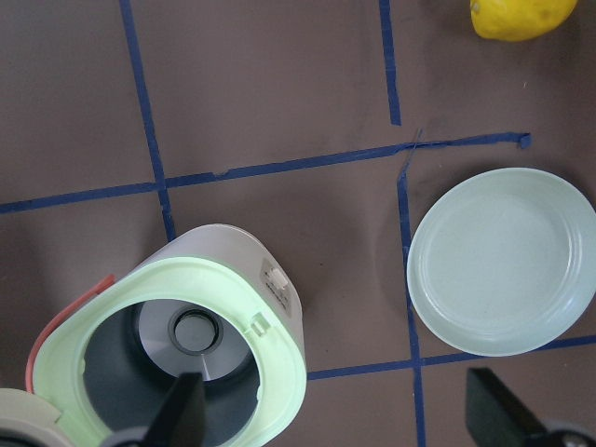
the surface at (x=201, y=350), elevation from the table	6.6 cm
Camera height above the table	43.9 cm
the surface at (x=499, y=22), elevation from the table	4.5 cm
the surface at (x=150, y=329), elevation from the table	6.3 cm
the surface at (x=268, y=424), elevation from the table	15.7 cm
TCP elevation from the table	29.6 cm
